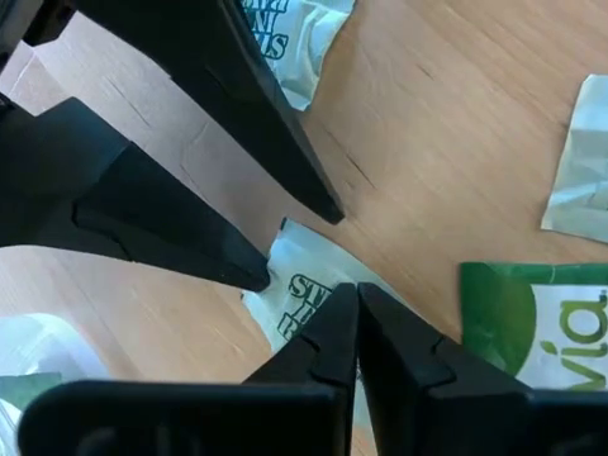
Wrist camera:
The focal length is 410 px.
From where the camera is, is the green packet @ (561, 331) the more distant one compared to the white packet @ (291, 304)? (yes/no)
No
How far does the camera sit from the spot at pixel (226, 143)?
12.3 cm
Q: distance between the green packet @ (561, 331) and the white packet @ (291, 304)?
6.7 cm
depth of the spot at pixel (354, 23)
10.6 cm
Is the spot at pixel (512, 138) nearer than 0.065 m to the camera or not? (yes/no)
No
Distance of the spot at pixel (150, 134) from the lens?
13.4 cm
